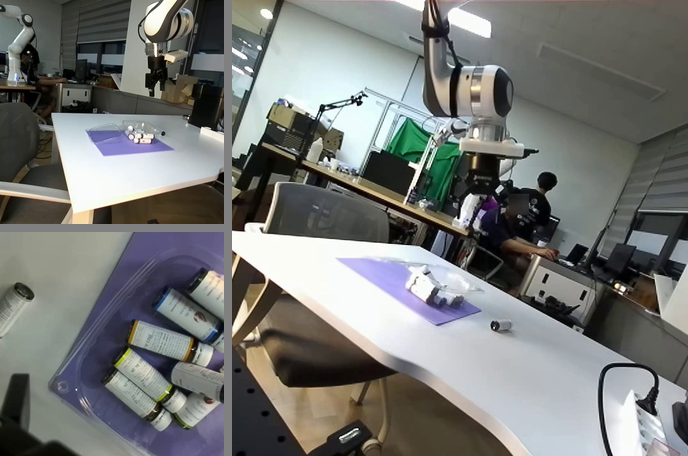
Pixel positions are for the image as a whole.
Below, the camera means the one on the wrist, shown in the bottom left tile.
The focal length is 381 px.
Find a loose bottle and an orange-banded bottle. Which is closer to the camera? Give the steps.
Loose bottle: pixel (4, 314), depth: about 39.3 cm
Orange-banded bottle: pixel (160, 341), depth: about 35.2 cm
Depths: 35.2 < 39.3
Closer to the camera: orange-banded bottle
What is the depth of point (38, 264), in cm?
39.0
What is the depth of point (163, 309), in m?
0.34
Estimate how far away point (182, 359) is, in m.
0.35
